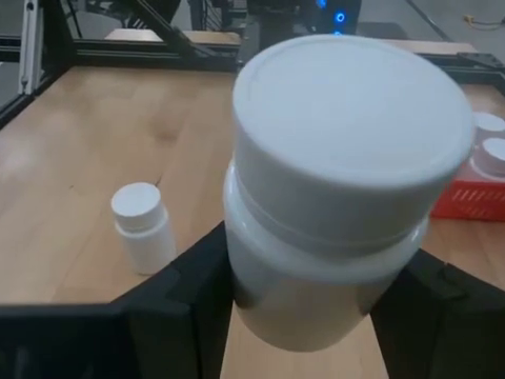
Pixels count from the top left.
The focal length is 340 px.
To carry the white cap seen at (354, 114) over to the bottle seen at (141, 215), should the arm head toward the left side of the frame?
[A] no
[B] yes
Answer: B
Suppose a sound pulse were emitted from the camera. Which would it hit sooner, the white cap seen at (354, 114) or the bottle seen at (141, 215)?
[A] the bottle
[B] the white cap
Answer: B
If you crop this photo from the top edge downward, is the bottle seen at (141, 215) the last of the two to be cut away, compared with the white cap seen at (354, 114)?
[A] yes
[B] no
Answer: A
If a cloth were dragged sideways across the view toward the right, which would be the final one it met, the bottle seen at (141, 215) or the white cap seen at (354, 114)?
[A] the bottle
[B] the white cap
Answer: B
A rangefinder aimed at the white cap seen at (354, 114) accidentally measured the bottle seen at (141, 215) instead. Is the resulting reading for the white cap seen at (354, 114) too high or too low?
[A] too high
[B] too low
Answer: A
